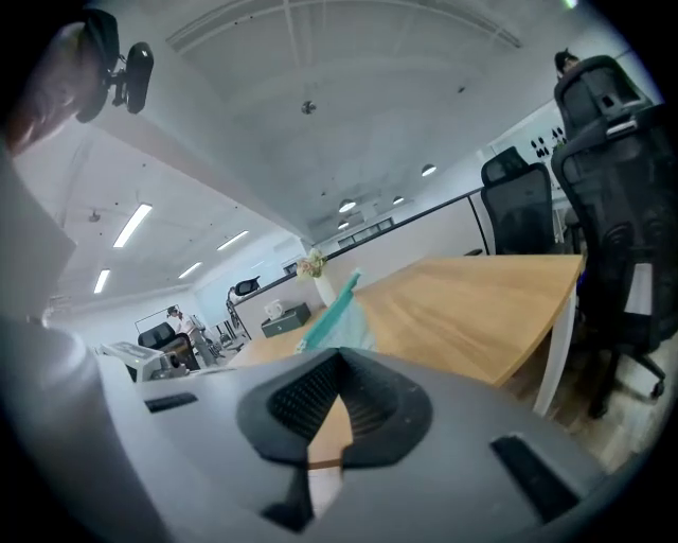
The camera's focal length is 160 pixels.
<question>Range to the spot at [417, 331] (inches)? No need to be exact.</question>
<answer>Estimated at 13 in.</answer>
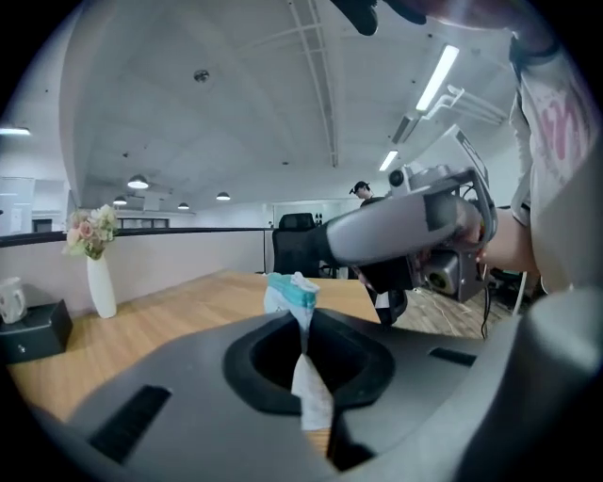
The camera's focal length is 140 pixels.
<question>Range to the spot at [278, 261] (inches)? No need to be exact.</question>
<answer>Estimated at 51 in.</answer>
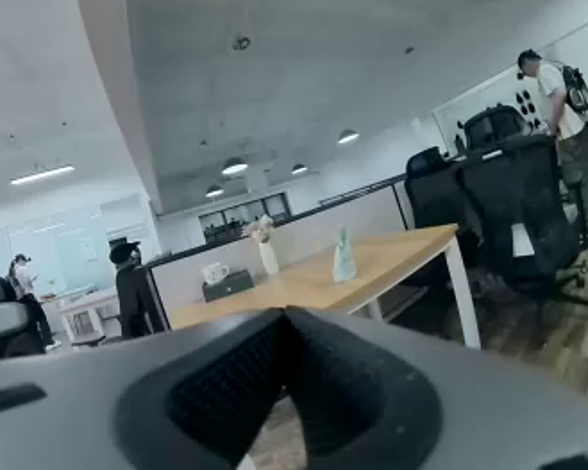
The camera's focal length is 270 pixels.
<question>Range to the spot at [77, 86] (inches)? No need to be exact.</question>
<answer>Estimated at 109 in.</answer>
